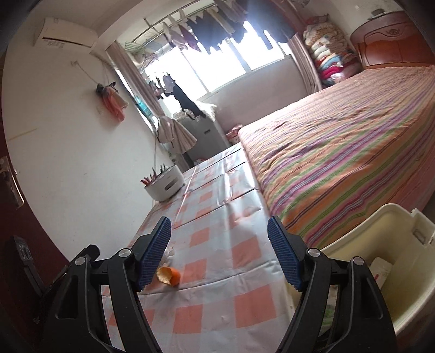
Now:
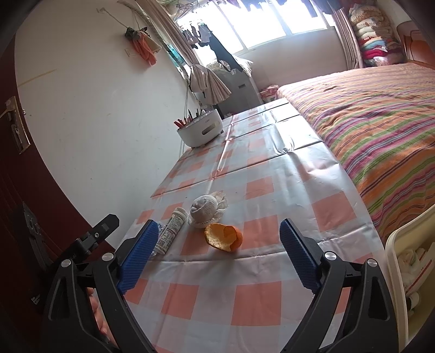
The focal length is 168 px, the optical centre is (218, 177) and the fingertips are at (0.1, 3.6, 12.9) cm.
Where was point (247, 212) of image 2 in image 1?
[188, 257]
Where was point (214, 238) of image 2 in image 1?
[163, 276]
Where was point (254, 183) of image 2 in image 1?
[197, 233]
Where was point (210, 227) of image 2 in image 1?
[159, 270]
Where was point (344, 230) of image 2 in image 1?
[251, 266]
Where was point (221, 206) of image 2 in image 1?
[170, 254]
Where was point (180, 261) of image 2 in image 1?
[144, 294]
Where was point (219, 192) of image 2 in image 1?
[171, 243]
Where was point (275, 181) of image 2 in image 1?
[210, 231]
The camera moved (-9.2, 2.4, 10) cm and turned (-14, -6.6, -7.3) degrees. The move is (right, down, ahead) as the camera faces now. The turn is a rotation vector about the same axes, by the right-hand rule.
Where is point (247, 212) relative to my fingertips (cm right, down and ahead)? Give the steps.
In image 1: (188, 257)
Lens distortion: too large to triangulate
Estimated depth ≈ 28.1 cm
Right of the camera ≈ 5.0 cm
Down from the camera ≈ 6.0 cm
Offset = (right, down, depth) − fingertips = (5.0, 6.0, 28.1) − (0.1, 3.6, 12.9) = (4.9, 2.4, 15.2) cm
Would the fingertips close on that exact spot? no
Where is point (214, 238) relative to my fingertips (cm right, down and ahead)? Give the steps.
In image 1: (163, 276)
Lens distortion: too large to triangulate
Estimated depth ≈ 24.1 cm
Right of the camera ≈ -0.7 cm
Down from the camera ≈ 9.1 cm
Offset = (right, down, depth) − fingertips = (-0.7, 9.1, 24.1) − (0.1, 3.6, 12.9) = (-0.8, 5.5, 11.2) cm
Would the fingertips close on that exact spot? no
